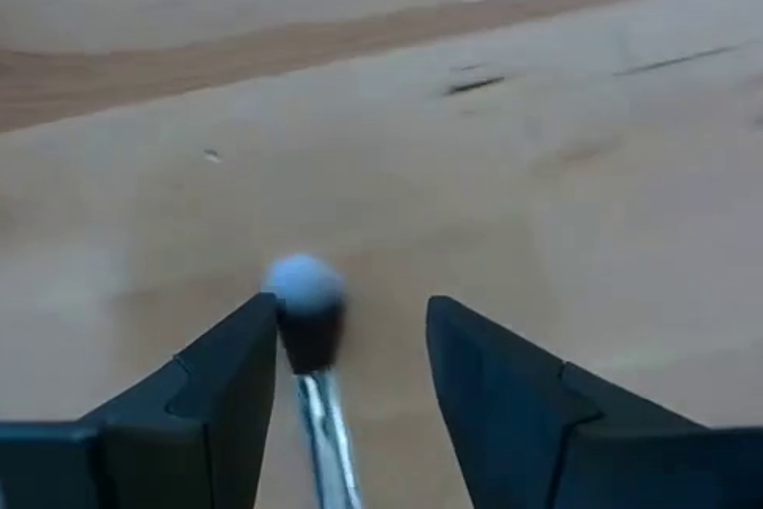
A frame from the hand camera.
how much distance between gripper fingers and the small silver-ferruled brush near 305,283
A rough figure will do.
Answer: 15 millimeters
